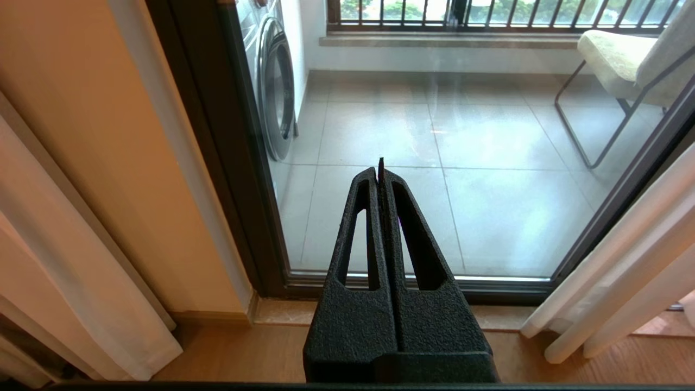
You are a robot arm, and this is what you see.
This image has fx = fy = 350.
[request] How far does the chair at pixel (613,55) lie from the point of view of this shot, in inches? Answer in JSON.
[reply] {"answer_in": 24.0}
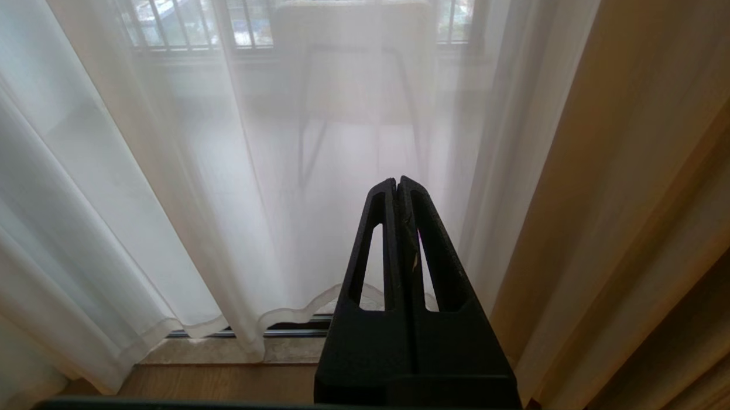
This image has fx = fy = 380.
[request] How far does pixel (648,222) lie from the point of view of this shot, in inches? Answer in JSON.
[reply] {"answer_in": 23.1}
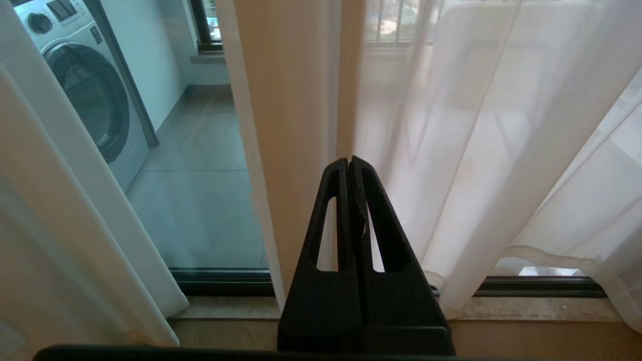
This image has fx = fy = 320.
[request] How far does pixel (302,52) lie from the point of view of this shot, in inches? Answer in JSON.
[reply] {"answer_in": 16.7}
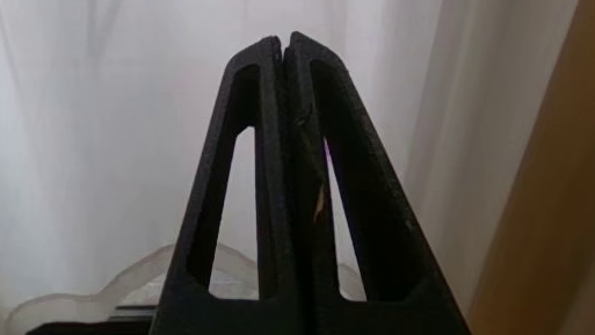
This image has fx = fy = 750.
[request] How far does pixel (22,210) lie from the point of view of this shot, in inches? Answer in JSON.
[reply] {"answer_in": 35.5}
